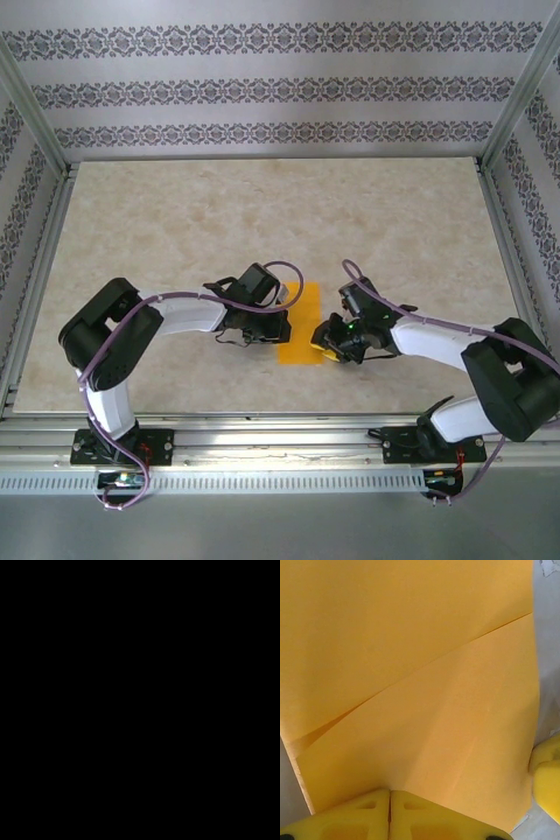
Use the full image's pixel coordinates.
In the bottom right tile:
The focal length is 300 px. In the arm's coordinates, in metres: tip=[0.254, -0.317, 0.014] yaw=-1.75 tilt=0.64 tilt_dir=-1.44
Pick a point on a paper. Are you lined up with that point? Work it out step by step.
Paper: at (378, 625)
Going straight down, the gripper lands at: (389, 804)
Error right in the picture ≈ -0.005 m
Error up in the picture ≈ 0.055 m
Picture right, in the arm's axes = (cos(yaw), sin(yaw)) = (cos(-1.75), sin(-1.75)) = (-0.178, -0.984)
Picture up, in the arm's axes = (-sin(yaw), cos(yaw)) = (0.984, -0.178)
Move = error right * picture right + error up * picture up = -0.005 * (-0.178, -0.984) + 0.055 * (0.984, -0.178) = (0.055, -0.005) m
Target = tip + move = (0.254, -0.317) + (0.055, -0.005) = (0.309, -0.322) m
Distance to move = sqrt(0.055^2 + (-0.005)^2) = 0.055 m
Lined up (within 0.02 m)? 0.055 >= 0.02, so no
